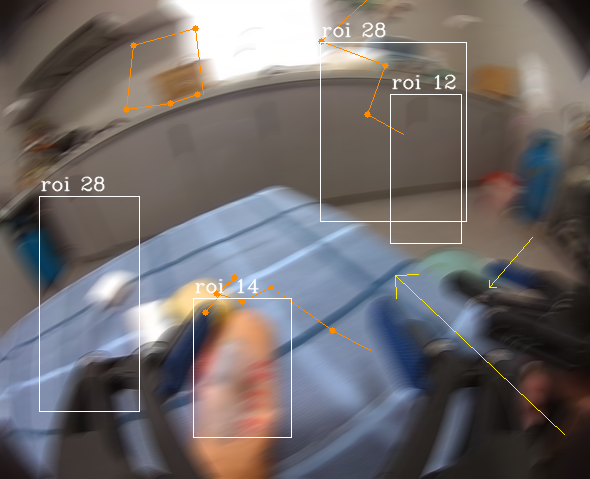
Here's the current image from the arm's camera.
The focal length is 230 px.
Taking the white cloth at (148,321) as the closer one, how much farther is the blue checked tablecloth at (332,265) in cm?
7.0 centimetres.
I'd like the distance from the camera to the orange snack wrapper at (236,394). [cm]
14.3 centimetres.
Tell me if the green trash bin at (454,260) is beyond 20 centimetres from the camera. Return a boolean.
True
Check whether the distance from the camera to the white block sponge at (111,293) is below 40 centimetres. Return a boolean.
True
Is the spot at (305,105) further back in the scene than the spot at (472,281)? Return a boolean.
True
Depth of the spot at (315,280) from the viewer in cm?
26.5 centimetres.
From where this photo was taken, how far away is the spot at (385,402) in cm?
14.0 centimetres.
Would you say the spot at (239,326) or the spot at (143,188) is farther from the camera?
The spot at (143,188).
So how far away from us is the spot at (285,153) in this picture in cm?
107.5 centimetres.
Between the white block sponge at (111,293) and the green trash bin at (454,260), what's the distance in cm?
62.5 centimetres.
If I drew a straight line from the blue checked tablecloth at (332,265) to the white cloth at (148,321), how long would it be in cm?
23.3 centimetres.
